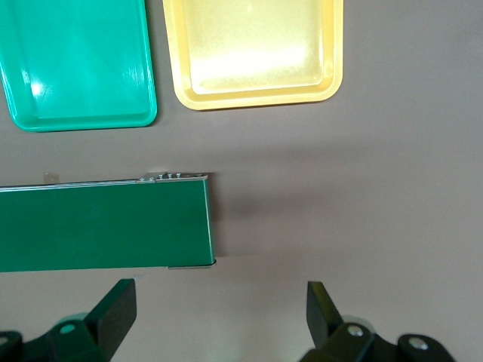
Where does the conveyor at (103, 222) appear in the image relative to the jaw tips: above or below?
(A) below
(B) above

(B)

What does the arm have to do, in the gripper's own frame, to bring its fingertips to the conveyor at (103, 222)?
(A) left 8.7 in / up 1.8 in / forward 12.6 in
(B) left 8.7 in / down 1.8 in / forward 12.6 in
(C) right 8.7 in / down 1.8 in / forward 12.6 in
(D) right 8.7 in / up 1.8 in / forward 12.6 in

(B)

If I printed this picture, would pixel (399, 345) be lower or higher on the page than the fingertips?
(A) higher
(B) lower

(B)

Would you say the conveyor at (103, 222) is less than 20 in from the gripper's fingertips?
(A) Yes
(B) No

(A)

